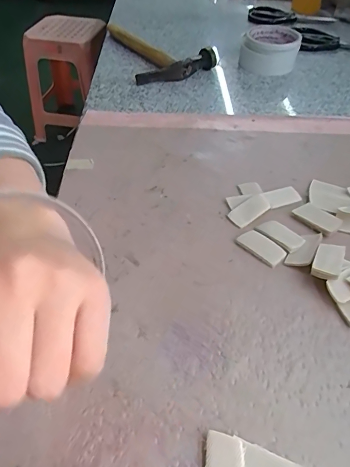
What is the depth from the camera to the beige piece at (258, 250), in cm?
33.8
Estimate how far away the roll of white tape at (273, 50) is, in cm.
61.1
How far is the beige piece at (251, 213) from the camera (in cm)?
36.7
